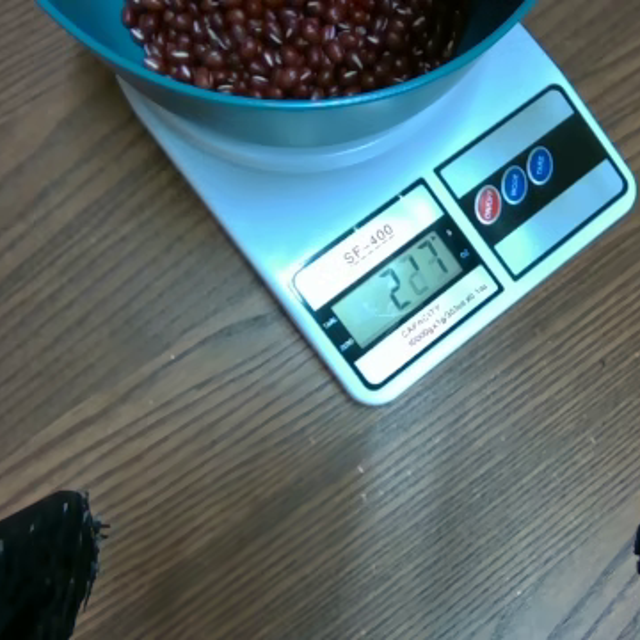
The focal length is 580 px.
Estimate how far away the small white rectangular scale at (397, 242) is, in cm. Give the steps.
Physical size ≈ 15.1 cm
Edges: (245, 255), (532, 39)
Size in the image = √((532 - 245)² + (255 - 39)²) = 359 px
Depth = focal length × physical size / size in the image = 580 × 15.1 / 359 = 24.4 cm
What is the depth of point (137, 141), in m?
0.243
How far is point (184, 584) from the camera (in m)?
0.218
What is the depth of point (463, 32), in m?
0.214
